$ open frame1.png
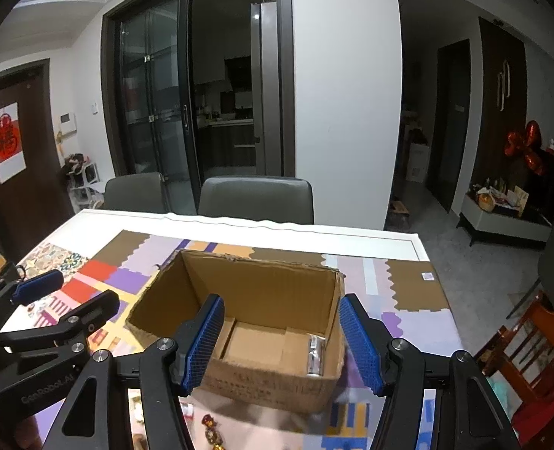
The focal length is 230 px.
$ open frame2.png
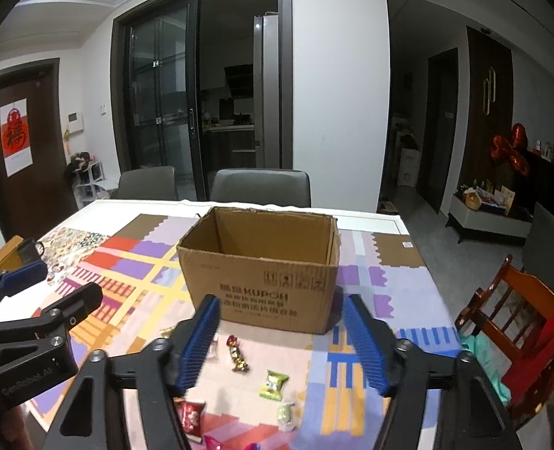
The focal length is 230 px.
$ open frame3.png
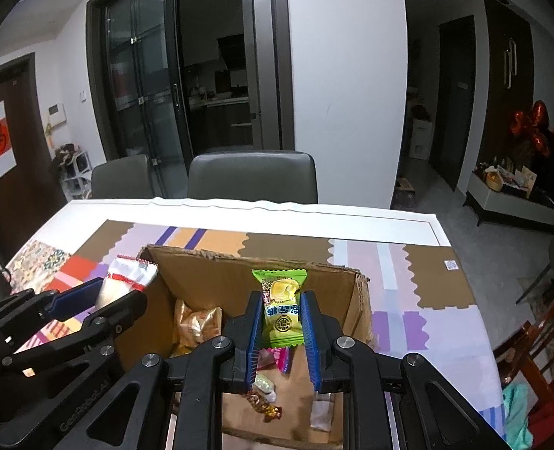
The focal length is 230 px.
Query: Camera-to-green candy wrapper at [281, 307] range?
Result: About 109 millimeters.
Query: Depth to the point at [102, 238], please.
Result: Its depth is about 521 millimeters.
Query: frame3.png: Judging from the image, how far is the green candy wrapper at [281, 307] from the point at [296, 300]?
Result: Around 8 millimeters, point to point.
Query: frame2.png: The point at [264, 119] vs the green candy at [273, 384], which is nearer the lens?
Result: The green candy at [273, 384] is closer.
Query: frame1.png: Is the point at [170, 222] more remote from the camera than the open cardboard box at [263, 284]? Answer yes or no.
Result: yes
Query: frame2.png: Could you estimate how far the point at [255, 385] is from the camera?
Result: Depth: 276 millimeters.
